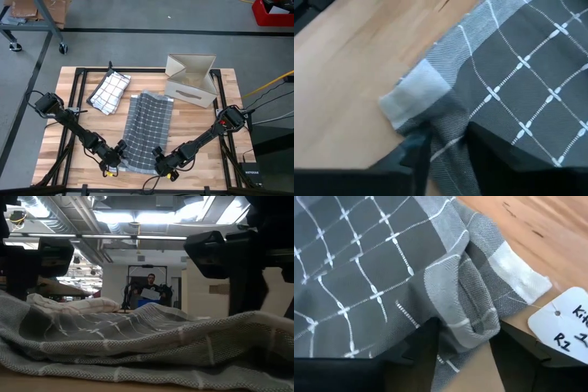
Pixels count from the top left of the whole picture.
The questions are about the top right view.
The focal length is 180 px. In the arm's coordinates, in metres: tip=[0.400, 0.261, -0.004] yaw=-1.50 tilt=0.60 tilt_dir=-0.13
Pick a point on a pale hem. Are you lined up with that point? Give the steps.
Pale hem: at (414, 92)
Spot straight below the gripper: (448, 132)
Gap right in the picture: about -0.021 m
Gap up in the picture: about 0.022 m
Picture right, in the arm's axes = (cos(yaw), sin(yaw)) = (cos(-1.50), sin(-1.50)) = (0.071, -0.997)
Picture up, in the arm's axes = (-sin(yaw), cos(yaw)) = (0.997, 0.071)
Move = gap right * picture right + gap up * picture up = -0.021 * (0.071, -0.997) + 0.022 * (0.997, 0.071) = (0.020, 0.022) m
New position = tip + move = (0.400, 0.261) + (0.020, 0.022) = (0.420, 0.283) m
Distance to move = sqrt(0.020^2 + 0.022^2) = 0.030 m
Lined up (within 0.02 m)? 0.030 >= 0.02, so no
